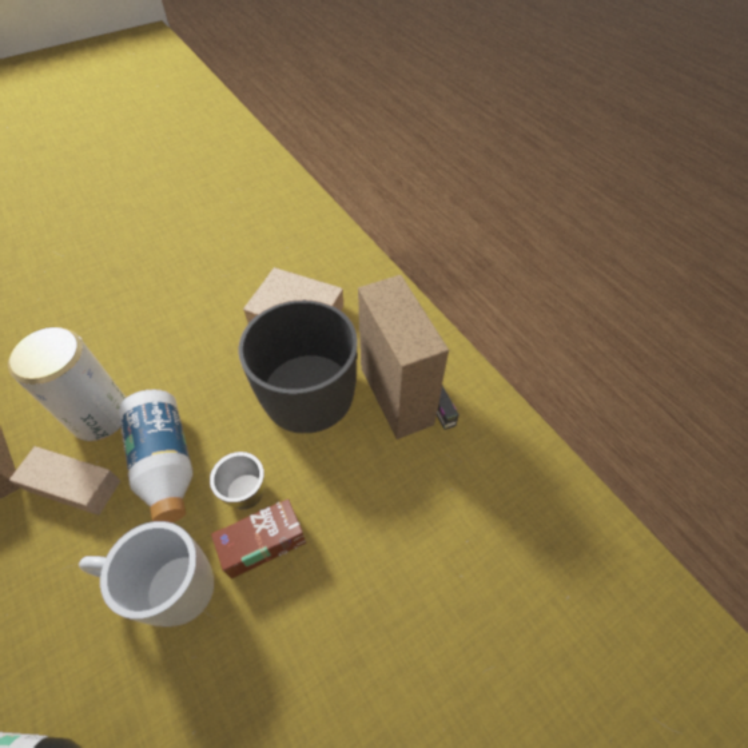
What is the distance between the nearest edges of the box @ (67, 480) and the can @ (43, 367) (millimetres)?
28 mm

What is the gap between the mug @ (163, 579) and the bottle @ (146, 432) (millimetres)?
23 mm

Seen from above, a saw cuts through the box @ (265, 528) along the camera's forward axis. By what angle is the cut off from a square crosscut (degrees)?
26°

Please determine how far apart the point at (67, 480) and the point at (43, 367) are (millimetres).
117 mm

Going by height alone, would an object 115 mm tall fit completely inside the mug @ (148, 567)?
no

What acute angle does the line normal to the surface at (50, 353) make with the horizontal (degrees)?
90°

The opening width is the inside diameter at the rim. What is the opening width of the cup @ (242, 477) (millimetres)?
46 mm

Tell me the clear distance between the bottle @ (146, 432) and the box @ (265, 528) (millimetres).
38 mm

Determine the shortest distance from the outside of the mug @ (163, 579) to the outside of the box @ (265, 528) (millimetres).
10 mm

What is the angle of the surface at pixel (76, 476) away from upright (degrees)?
90°

